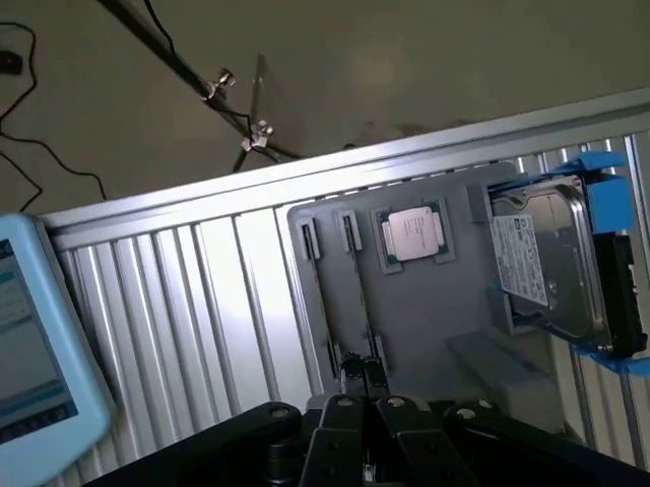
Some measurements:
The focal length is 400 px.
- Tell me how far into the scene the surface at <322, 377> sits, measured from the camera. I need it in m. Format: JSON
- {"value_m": 0.364}
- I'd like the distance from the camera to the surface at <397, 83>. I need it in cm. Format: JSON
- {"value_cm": 124.2}
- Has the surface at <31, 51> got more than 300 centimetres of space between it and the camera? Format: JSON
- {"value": false}
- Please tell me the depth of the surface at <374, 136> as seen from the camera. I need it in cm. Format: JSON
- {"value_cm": 124.4}
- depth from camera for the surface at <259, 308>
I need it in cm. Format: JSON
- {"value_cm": 37.2}
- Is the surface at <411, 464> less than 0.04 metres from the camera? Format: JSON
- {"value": false}
